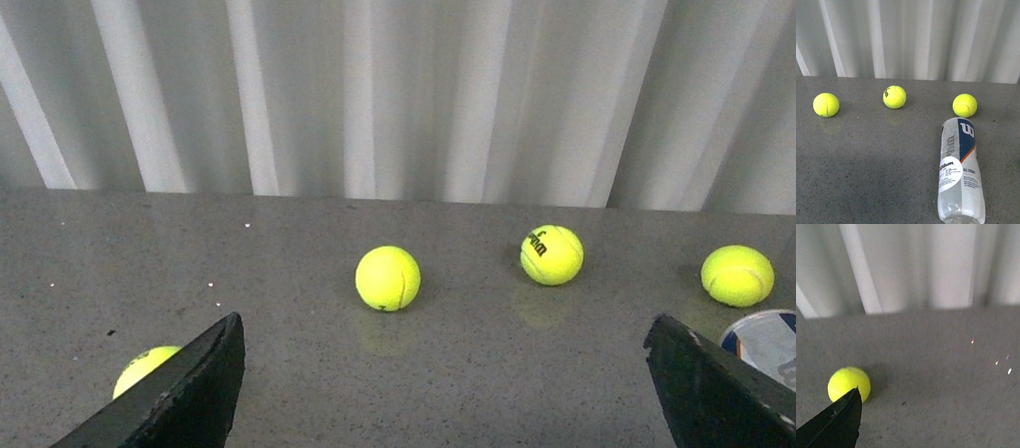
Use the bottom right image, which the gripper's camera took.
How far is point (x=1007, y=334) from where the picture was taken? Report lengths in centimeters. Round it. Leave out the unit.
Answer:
58
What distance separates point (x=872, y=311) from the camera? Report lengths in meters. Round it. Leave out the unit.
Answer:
0.60
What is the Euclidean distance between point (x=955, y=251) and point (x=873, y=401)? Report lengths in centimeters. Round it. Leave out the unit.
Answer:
32
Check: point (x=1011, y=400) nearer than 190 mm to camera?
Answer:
no
